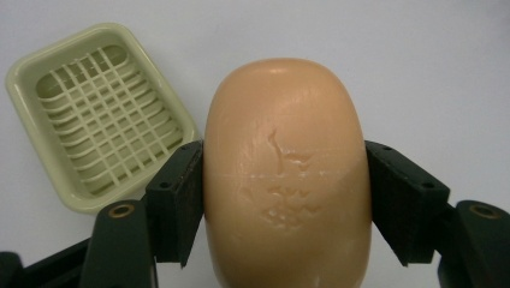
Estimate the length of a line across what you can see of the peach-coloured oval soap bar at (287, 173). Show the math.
Actual size: about 5.2 cm
Edges: (203, 173), (367, 173)
Size in the image = 367 - 203 = 164 px
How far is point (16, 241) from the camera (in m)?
0.16
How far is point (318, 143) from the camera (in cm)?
7.7
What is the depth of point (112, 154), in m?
0.17
